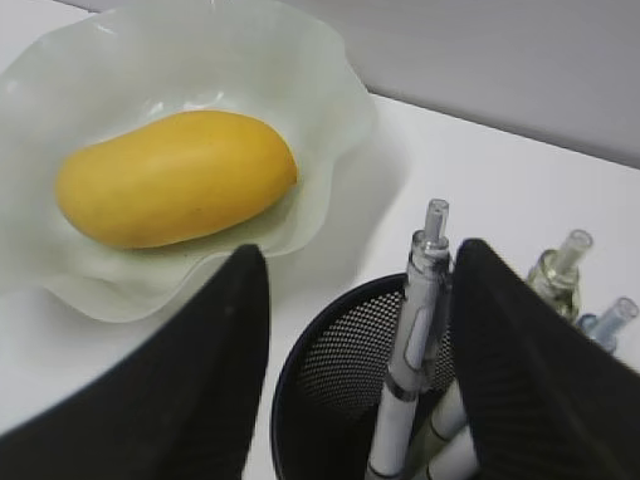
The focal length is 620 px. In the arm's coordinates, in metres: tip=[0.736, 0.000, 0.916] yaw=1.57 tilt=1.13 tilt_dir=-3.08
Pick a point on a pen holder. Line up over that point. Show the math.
Pen holder: at (327, 398)
Going straight down, the gripper lands at: (393, 430)
Gap right in the image ≈ -0.021 m
Gap up in the image ≈ 0.012 m
Image right, in the arm's axes = (cos(yaw), sin(yaw)) = (cos(1.57), sin(1.57)) = (0.001, 1.000)
Image up, in the arm's axes = (-sin(yaw), cos(yaw)) = (-1.000, 0.001)
Move = gap right × image right + gap up × image up = -0.021 × (0.001, 1.000) + 0.012 × (-1.000, 0.001) = (-0.012, -0.021) m
Target = tip + move = (0.736, 0.000) + (-0.012, -0.021) = (0.724, -0.021) m
Distance to move = √((-0.012)² + (-0.021)²) = 0.024 m
Already lined up (within 0.02 m)? 0.024 ≥ 0.02, so no
